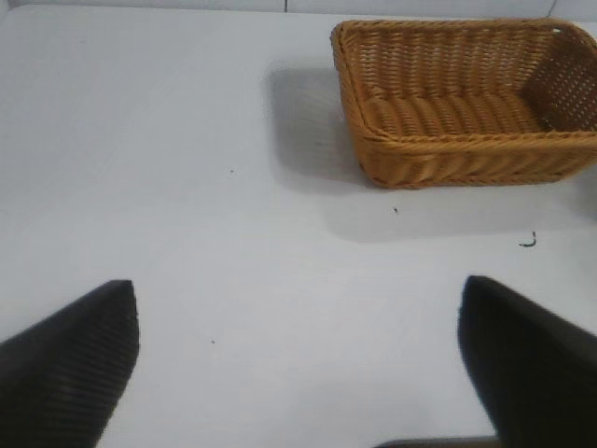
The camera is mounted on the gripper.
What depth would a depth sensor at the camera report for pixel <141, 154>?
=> 44.2 centimeters.
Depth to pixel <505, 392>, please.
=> 10.3 centimeters.
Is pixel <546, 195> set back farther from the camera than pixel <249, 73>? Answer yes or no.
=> No.
